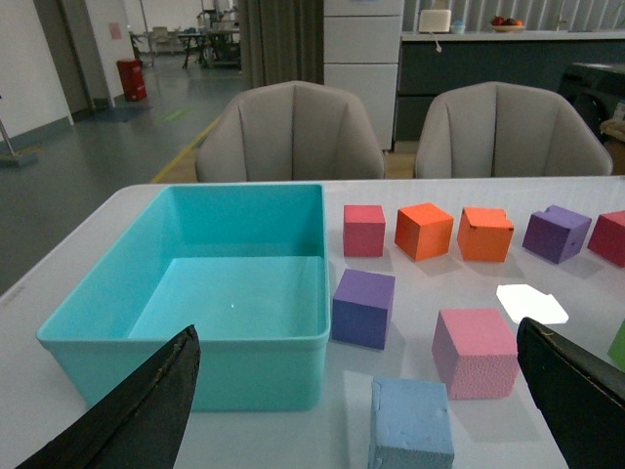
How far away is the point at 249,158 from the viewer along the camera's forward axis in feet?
3.496

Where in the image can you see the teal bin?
[245, 375]

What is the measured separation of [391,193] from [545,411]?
74.1cm

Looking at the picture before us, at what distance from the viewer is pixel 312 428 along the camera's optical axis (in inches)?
13.94

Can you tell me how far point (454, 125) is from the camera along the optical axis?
100.2 centimetres

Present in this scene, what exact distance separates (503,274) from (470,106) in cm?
62.4

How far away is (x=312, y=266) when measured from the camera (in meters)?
0.575

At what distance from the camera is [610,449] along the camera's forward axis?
73 mm

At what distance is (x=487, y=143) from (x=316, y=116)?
0.455m

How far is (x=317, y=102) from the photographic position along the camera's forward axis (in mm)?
1031

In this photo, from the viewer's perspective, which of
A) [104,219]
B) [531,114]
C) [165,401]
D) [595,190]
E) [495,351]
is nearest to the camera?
[165,401]

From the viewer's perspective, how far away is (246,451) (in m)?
0.337

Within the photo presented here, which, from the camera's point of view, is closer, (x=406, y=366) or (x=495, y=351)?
(x=495, y=351)

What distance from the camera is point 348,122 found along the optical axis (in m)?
0.994

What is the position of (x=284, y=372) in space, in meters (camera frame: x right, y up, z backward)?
(-0.023, -0.112, -0.328)

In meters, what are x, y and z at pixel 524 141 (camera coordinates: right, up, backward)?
(0.546, 0.255, -0.993)

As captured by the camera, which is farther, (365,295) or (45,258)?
(45,258)

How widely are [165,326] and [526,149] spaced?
95.8 cm

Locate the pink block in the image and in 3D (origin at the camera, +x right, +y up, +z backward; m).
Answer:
(476, 353), at (0.144, -0.099, -0.341)
